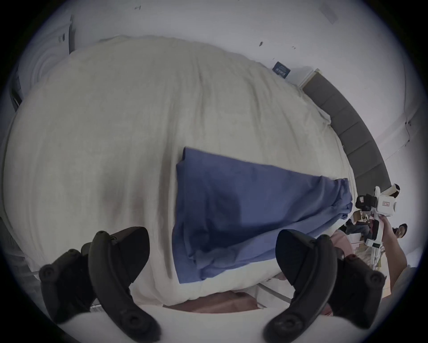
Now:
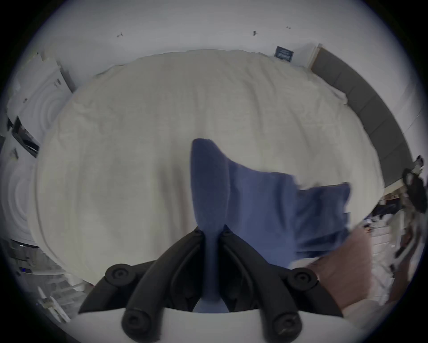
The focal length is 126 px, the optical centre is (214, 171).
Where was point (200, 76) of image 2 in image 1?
[205, 62]
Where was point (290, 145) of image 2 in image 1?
[283, 141]
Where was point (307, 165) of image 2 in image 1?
[297, 162]
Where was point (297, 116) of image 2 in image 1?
[289, 120]
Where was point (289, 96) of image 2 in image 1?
[282, 102]
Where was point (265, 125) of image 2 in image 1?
[262, 118]
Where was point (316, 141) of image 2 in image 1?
[303, 145]
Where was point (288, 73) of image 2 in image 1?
[282, 85]
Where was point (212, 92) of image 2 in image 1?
[216, 77]
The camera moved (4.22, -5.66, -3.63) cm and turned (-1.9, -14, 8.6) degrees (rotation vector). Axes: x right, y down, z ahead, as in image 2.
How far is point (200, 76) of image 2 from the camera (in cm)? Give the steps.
Match in image 1: (205, 62)
Lens distortion: too large to triangulate
Estimated depth ≈ 37.6 cm
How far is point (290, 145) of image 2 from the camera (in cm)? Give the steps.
Match in image 1: (283, 141)
Lens distortion: too large to triangulate
Estimated depth ≈ 28.1 cm
